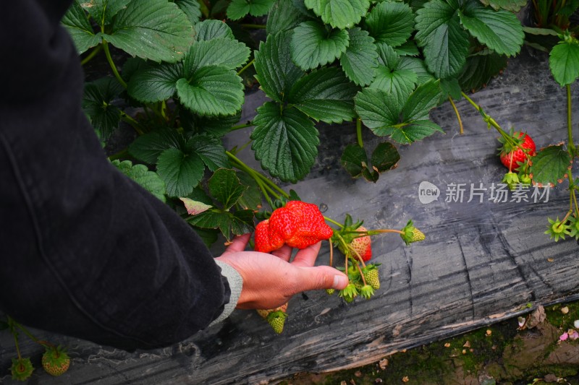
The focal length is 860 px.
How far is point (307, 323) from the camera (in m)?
0.916
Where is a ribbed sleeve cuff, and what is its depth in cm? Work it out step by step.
Location: (233, 288)
Opposite edges: (226, 317), (231, 267)
Span in the image = √((231 - 226)² + (317 - 267)²) = 50 px
Real span ≈ 4.3 cm
Depth = focal length · real span / span in the image = 860 · 4.3 / 50 = 74.0 cm
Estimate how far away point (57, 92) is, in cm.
51.5
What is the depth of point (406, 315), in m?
0.936
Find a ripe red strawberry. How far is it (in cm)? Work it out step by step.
Location: (292, 227)
Opposite edges: (255, 237), (324, 219)
Span in the image = √((324 - 255)² + (237 - 219)²) = 71 px
Real span ≈ 6.6 cm
Depth = focal length · real span / span in the image = 860 · 6.6 / 71 = 79.9 cm
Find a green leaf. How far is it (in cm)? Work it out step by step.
Location: (284, 141)
Opposite edges: (266, 102), (301, 178)
Span in the image = √((301 - 266)² + (178 - 102)²) = 84 px
Real span ≈ 8.2 cm
Depth = focal length · real span / span in the image = 860 · 8.2 / 84 = 84.0 cm
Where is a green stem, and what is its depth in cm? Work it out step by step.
Location: (569, 123)
Opposite edges: (567, 84), (572, 157)
Span in the image = √((572 - 567)² + (157 - 84)²) = 73 px
Real span ≈ 7.6 cm
Depth = focal length · real span / span in the image = 860 · 7.6 / 73 = 89.5 cm
